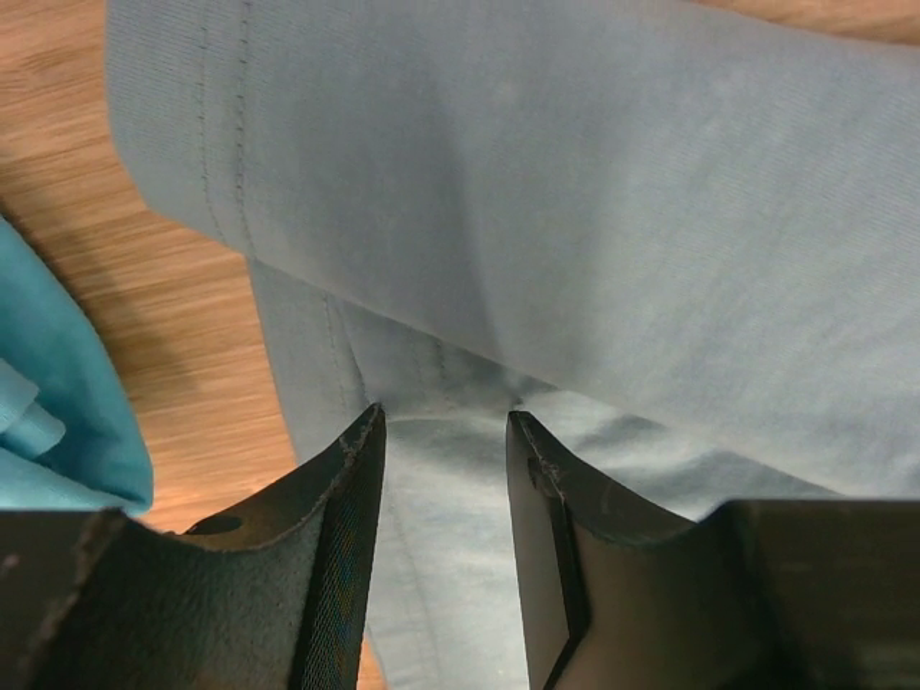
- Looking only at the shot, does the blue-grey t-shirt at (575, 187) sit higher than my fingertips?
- Yes.
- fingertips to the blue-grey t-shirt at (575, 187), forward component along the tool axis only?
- Around 0.8cm.
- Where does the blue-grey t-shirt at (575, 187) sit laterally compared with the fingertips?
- 2.5cm to the right.
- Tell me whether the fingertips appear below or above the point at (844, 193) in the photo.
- Below.
